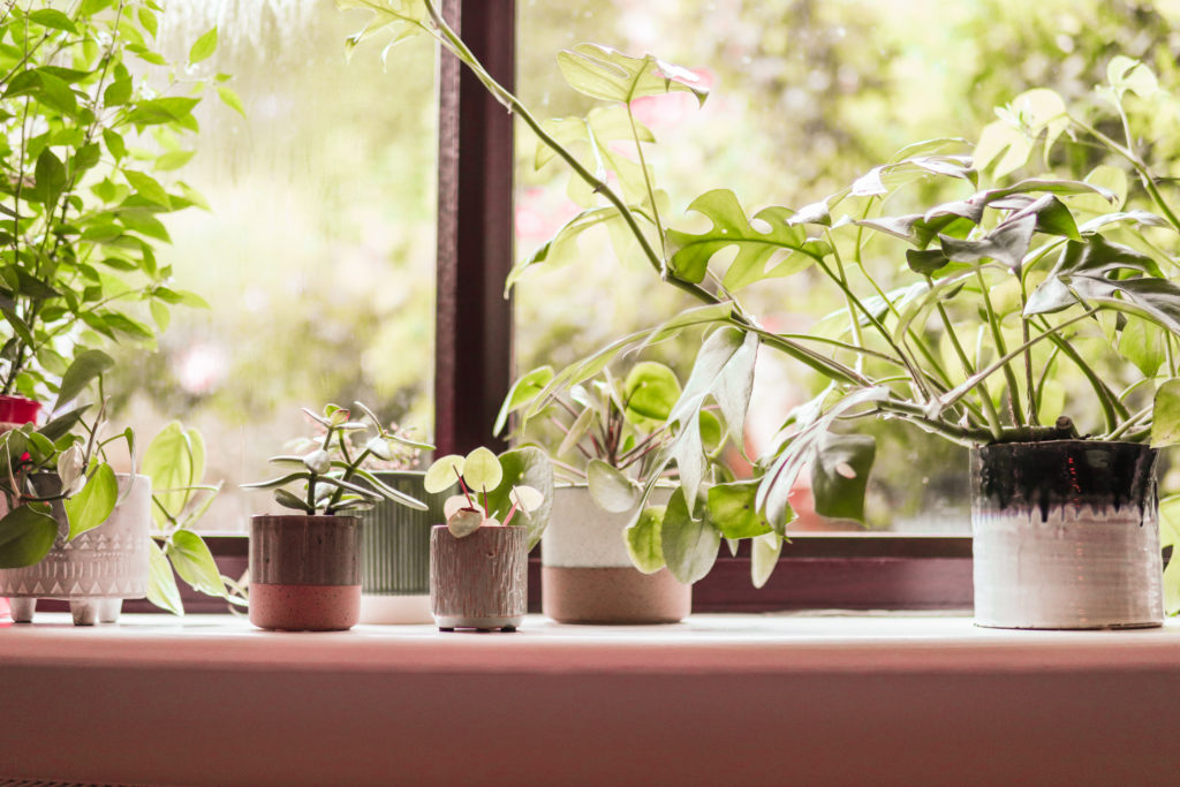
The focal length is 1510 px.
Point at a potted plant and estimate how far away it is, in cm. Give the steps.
Position in the image: (605, 491)
Endpoints: (603, 371), (607, 621)
Size in the image = √((607 − 603)² + (621 − 371)²) = 250 px
Real size ≈ 18.9 cm
Distance = focal length × real size ÷ size in the image = 1510 × 18.9 ÷ 250 = 114.2 cm
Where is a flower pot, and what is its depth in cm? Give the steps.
Position in the image: (1066, 535)
Endpoints: (983, 447), (1148, 625)
Size in the image = √((1148 − 983)² + (625 − 447)²) = 243 px
Real size ≈ 16.0 cm
Distance = focal length × real size ÷ size in the image = 1510 × 16.0 ÷ 243 = 99.4 cm
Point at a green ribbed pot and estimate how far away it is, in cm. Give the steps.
Position in the image: (398, 553)
Endpoints: (390, 622), (408, 471)
Size in the image = √((408 − 390)² + (622 − 471)²) = 152 px
Real size ≈ 11.6 cm
Distance = focal length × real size ÷ size in the image = 1510 × 11.6 ÷ 152 = 115.2 cm
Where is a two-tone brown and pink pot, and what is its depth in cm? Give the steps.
Position in the image: (304, 573)
Endpoints: (302, 514), (308, 630)
Size in the image = √((308 − 302)² + (630 − 514)²) = 116 px
Real size ≈ 7.9 cm
Distance = focal length × real size ÷ size in the image = 1510 × 7.9 ÷ 116 = 102.8 cm
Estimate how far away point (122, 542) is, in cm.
106.6
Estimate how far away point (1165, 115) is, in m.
1.335
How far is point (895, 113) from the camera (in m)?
1.348
